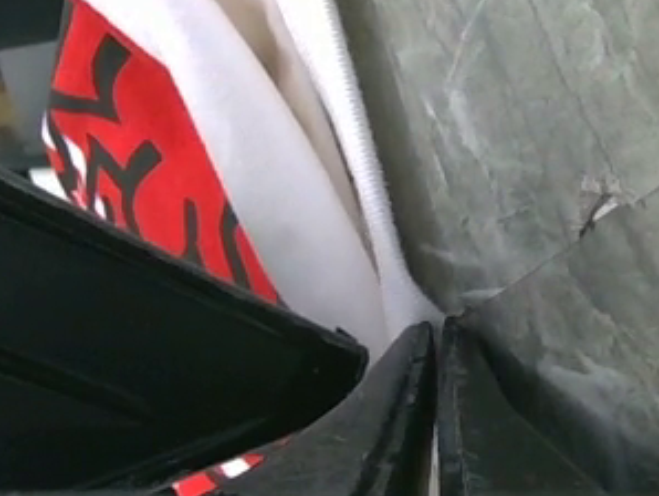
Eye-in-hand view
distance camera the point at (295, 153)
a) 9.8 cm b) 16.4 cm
b
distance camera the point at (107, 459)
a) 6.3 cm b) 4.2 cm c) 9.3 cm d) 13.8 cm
d
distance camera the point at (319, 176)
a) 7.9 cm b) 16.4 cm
b
